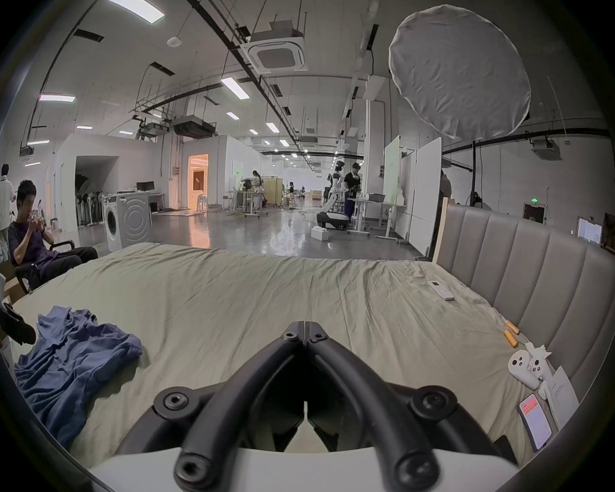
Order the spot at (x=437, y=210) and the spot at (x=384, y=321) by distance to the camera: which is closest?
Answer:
The spot at (x=384, y=321)
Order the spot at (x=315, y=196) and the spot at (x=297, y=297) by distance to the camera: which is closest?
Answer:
The spot at (x=297, y=297)
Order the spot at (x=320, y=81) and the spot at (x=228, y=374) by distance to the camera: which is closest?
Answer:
The spot at (x=228, y=374)
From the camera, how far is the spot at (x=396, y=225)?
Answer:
~3.90 metres
